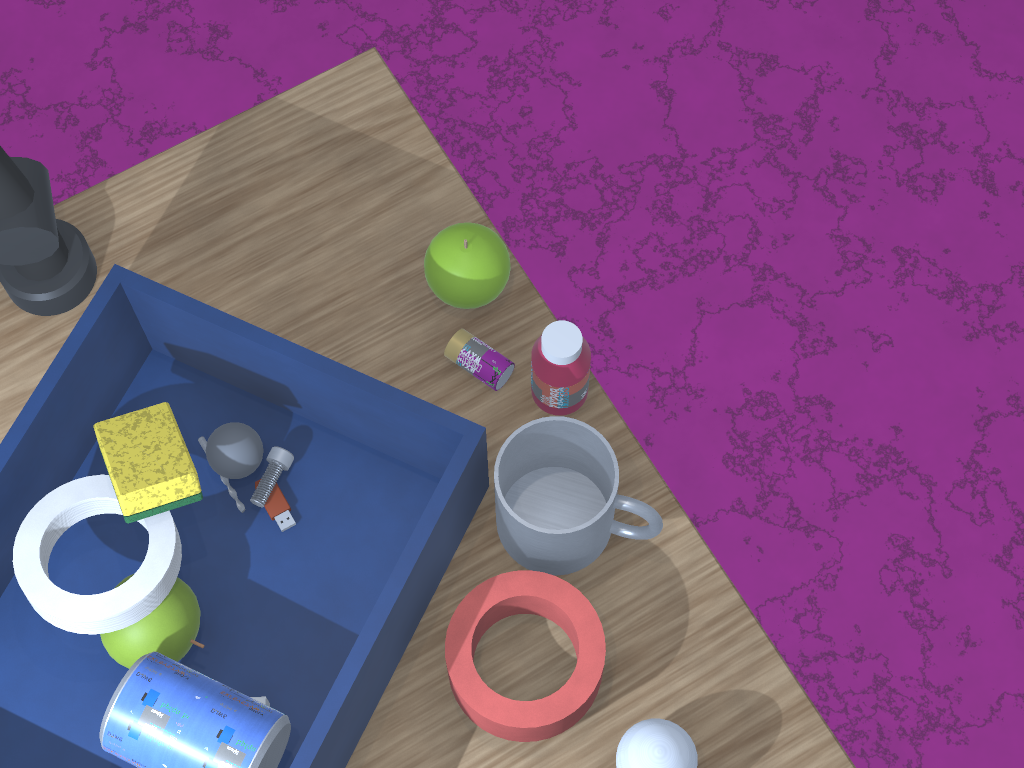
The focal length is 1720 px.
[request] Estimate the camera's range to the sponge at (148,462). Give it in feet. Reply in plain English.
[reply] Looks like 3.9 ft.
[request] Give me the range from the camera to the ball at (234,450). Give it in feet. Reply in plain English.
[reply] It's roughly 4.2 ft from the lens.
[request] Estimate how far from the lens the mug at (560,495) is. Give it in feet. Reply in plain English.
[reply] The depth is 4.3 ft.
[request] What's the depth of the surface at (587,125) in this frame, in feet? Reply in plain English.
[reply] 7.3 ft or so.
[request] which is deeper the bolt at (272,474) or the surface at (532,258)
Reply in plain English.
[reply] Farther: the surface at (532,258)
